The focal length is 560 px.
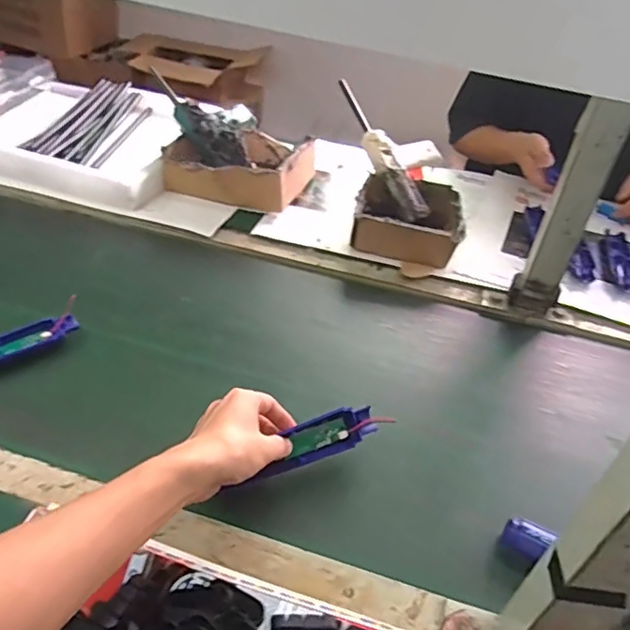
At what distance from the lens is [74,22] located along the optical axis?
7.166ft

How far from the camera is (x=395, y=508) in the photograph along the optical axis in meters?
0.518

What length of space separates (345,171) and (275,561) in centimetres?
75.7

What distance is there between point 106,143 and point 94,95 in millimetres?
170

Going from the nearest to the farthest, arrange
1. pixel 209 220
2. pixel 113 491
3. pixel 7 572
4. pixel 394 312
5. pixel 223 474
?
pixel 7 572
pixel 113 491
pixel 223 474
pixel 394 312
pixel 209 220

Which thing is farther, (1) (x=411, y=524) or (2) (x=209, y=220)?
(2) (x=209, y=220)

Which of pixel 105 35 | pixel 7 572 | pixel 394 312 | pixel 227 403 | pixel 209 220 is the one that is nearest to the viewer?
pixel 7 572

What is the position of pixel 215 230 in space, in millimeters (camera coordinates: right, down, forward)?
(-151, -128, 844)

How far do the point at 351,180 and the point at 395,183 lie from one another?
0.199m

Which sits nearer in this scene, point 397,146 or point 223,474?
point 223,474

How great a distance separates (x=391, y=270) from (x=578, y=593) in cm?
52.1

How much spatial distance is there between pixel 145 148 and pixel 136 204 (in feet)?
0.645

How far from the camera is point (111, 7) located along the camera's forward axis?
93.80 inches

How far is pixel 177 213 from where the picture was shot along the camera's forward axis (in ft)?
2.842

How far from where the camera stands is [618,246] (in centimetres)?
88.6

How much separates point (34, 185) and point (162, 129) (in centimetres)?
28.5

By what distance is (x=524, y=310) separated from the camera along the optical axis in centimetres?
75.3

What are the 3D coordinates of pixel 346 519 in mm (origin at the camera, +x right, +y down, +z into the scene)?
(30, 190, 515)

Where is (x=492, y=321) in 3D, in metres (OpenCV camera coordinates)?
(0.244, 0.009, 0.771)

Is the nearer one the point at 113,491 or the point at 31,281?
the point at 113,491

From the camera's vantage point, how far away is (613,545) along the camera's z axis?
29.5cm

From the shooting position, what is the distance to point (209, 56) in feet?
8.157

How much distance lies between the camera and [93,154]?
0.946 metres
